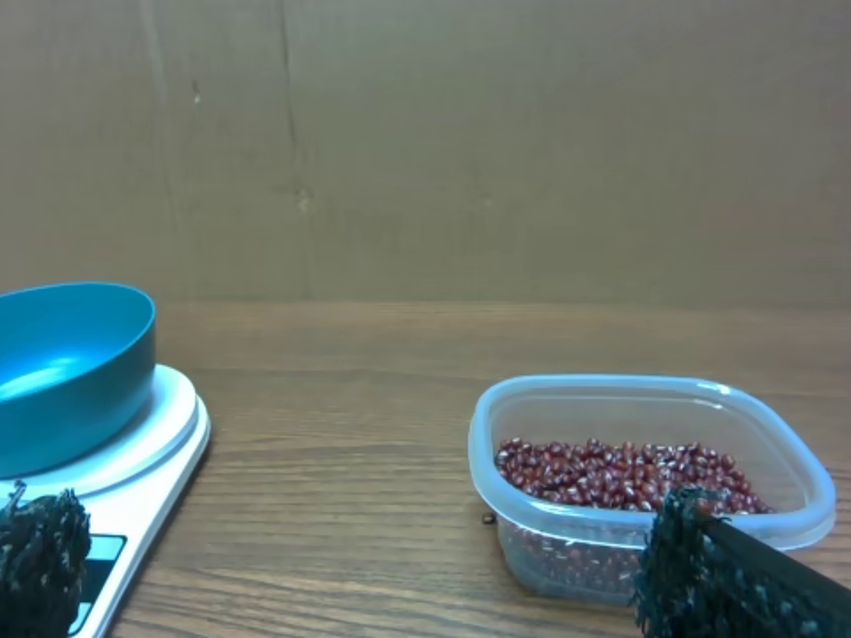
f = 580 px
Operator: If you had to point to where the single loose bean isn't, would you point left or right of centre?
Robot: left
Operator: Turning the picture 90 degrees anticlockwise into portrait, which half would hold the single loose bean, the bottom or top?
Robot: top
